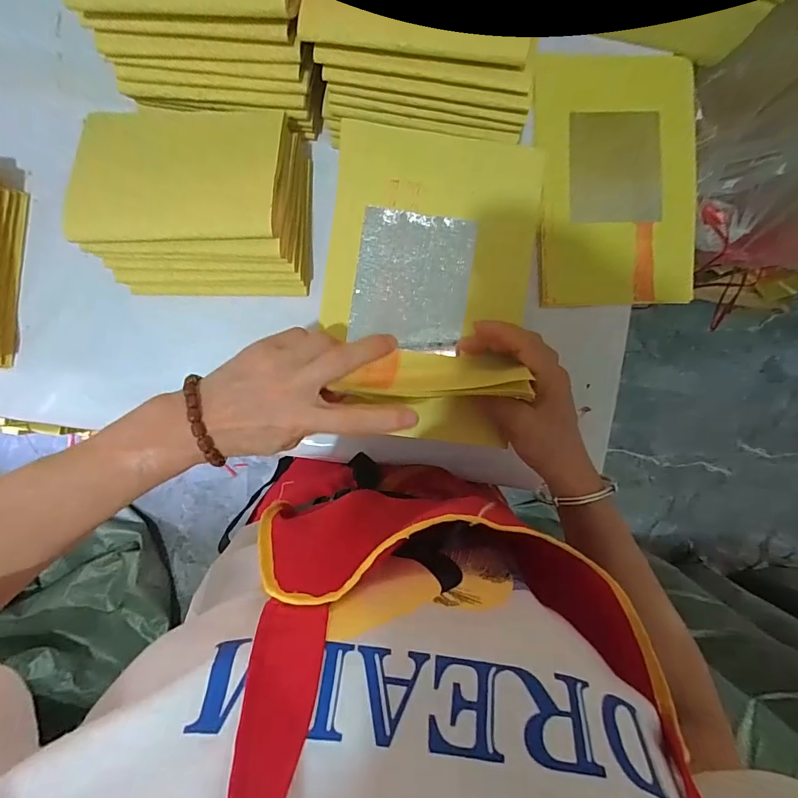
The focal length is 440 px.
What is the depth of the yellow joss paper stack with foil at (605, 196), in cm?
41.4
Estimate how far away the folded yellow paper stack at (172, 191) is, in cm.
36.9
